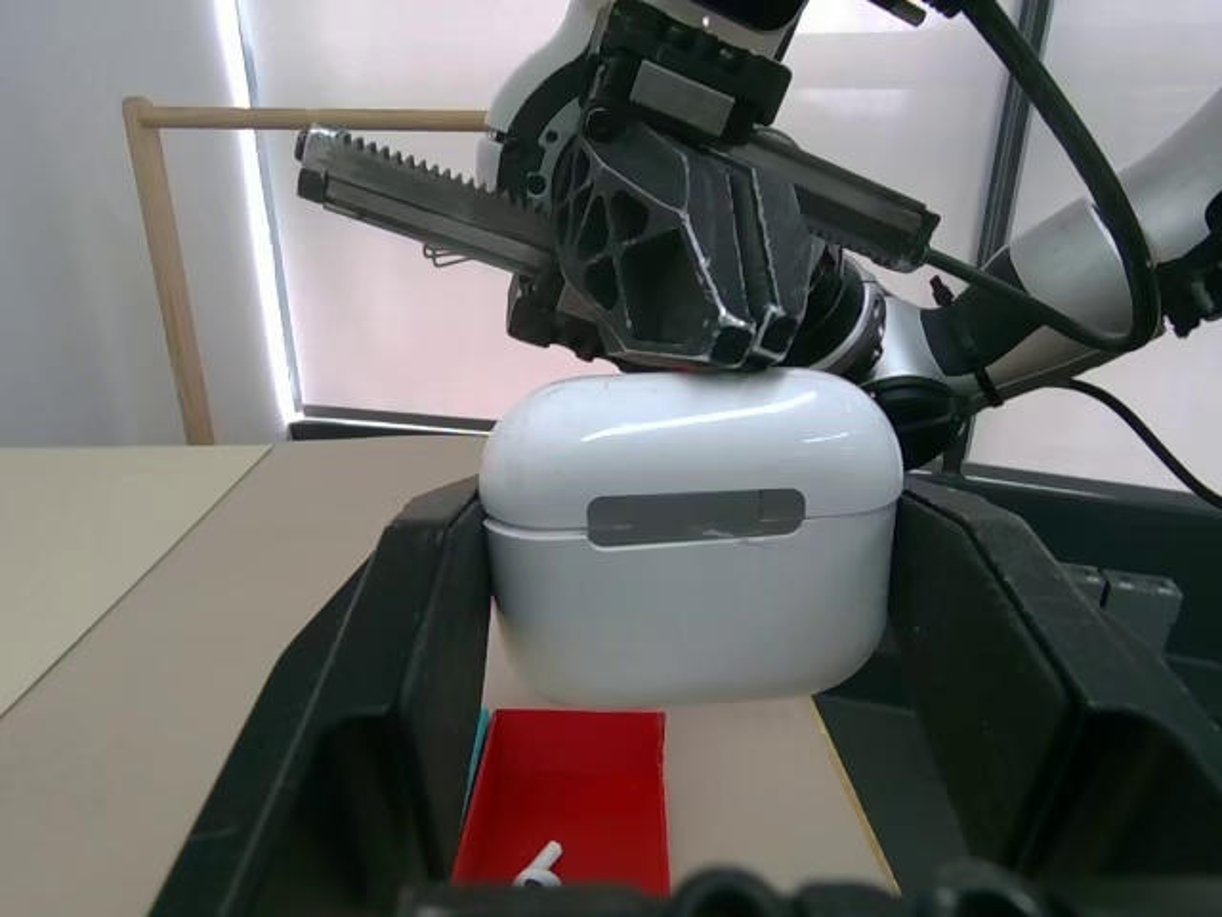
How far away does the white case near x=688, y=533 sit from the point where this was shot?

The depth is 3.5 inches.

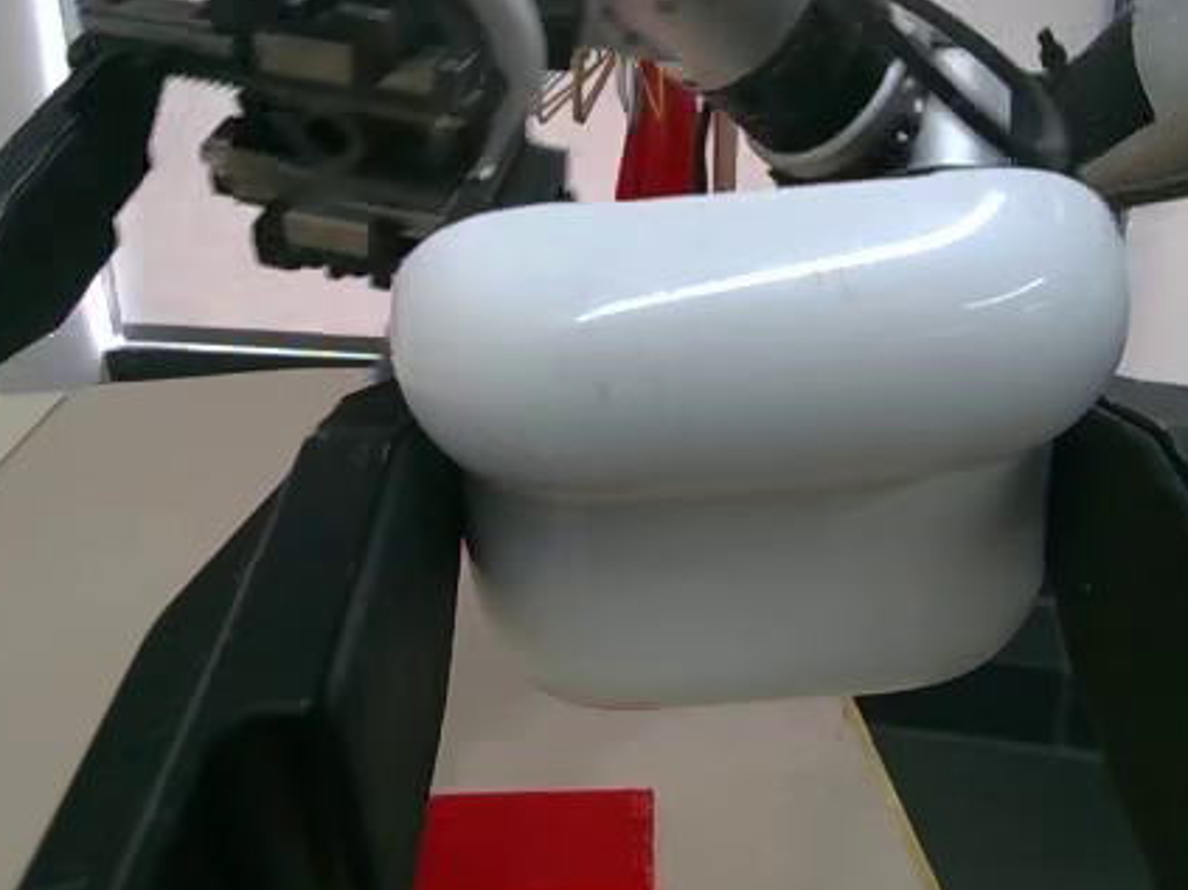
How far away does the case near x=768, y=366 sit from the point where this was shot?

The depth is 3.0 inches.

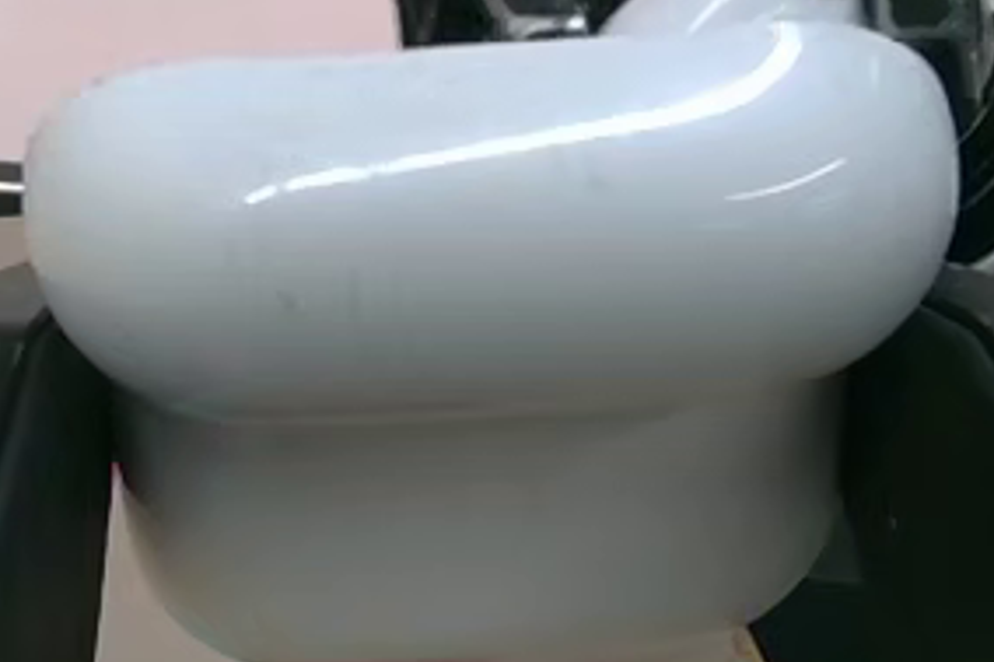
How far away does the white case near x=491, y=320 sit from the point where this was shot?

The depth is 2.9 inches.

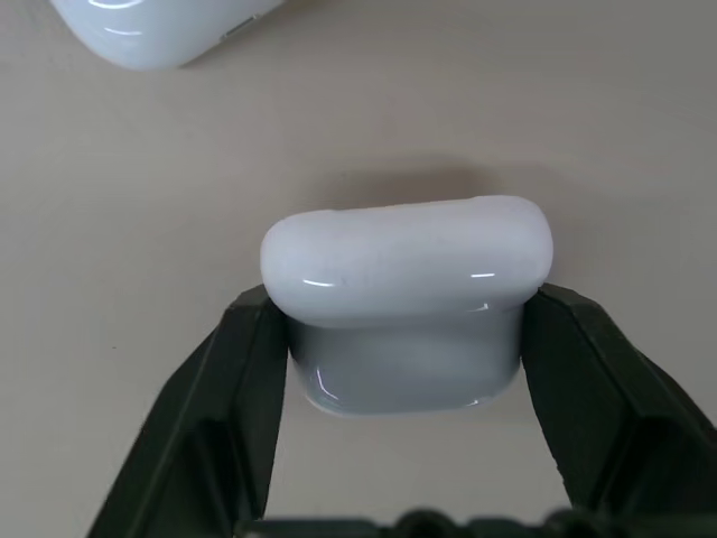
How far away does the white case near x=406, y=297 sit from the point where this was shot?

The depth is 3.0 inches.

